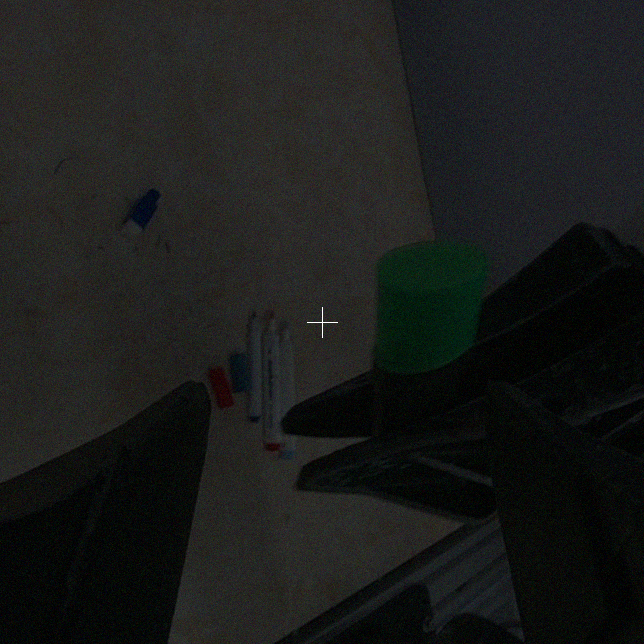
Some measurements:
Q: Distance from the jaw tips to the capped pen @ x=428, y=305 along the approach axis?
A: 0.008 m.
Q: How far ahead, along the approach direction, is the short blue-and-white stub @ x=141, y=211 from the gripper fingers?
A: Looks like 0.237 m.
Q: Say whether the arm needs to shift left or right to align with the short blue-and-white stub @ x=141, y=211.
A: Left!
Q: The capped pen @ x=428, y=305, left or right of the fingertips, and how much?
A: I'd say 0.019 m to the right.
